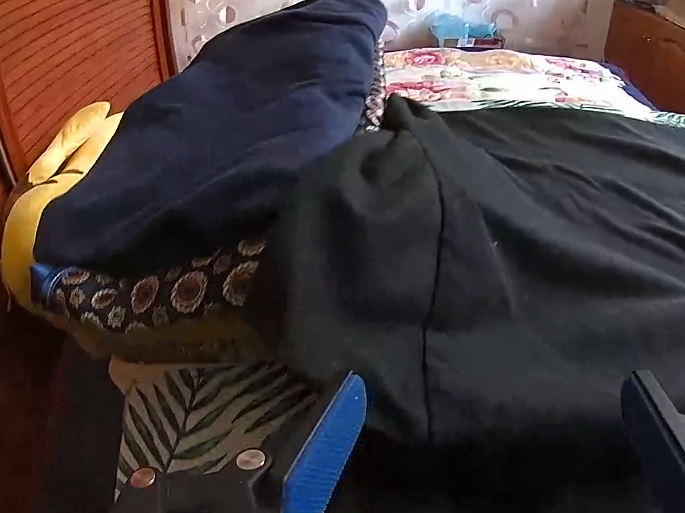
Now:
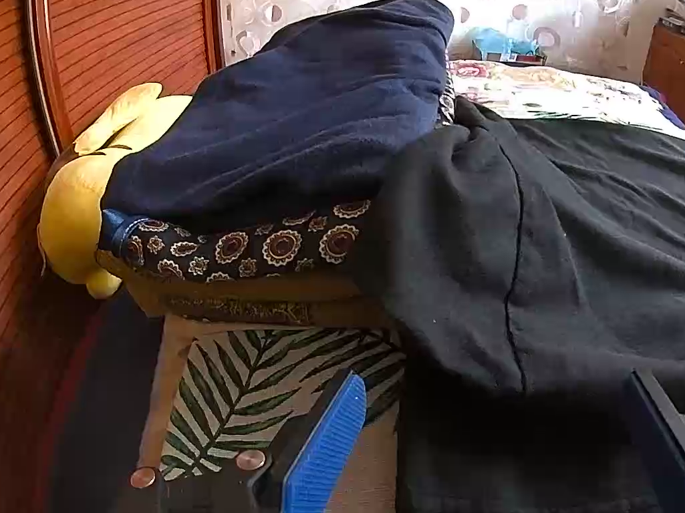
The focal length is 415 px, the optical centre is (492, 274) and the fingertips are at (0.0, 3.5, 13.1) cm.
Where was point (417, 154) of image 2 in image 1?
[316, 176]
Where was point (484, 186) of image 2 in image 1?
[396, 201]
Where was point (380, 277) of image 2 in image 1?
[274, 322]
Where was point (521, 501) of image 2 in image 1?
out of view
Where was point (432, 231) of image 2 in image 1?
[332, 261]
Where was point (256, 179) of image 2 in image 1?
[159, 221]
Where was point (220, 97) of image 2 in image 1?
[140, 124]
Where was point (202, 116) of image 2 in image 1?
[122, 148]
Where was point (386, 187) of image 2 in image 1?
[280, 218]
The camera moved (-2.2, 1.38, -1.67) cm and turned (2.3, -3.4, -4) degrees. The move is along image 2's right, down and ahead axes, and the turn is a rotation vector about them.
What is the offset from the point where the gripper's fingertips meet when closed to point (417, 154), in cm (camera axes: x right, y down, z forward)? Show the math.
Match in image 1: (316, 176)
Lens distortion: too large to triangulate
Depth by eye ≈ 15.4 cm
Right of the camera ≈ -2.9 cm
Down from the camera ≈ -4.6 cm
Offset = (right, down, depth) − fingertips = (-2.9, -4.6, 15.4) − (0.0, 3.5, 13.1) = (-2.9, -8.1, 2.3) cm
If I closed now, would that point be between the fingertips? no
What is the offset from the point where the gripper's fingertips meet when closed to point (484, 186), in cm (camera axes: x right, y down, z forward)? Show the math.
Match in image 1: (396, 201)
Lens distortion: small
With the camera's turn undone = (396, 201) rotated by (-2.3, 3.4, 4) degrees = (427, 213)
Parallax in x = 427 − 484 = -57 px
Pixels from centre = 427 − 492 = -65 px
Depth = (focal length × move right − pixels from centre × move ahead) ÷ parallax = (415 × (-2.2) − (-65) × (-1.67)) ÷ (-57) = (-913 − 108.55) ÷ (-57) = -1021.55 ÷ (-57) = 17.9 cm
Right of the camera = (x − centre x) × depth ÷ focal length = (484 − 492) × 17.9 ÷ 415 = -0.3 cm
Down from the camera = (y − centre y) × depth ÷ focal length = (186 − 274) × 17.9 ÷ 415 = -3.8 cm
Offset = (right, down, depth) − fingertips = (-0.3, -3.8, 17.9) − (0.0, 3.5, 13.1) = (-0.3, -7.3, 4.8) cm
If I closed now, would that point be between the fingertips? no
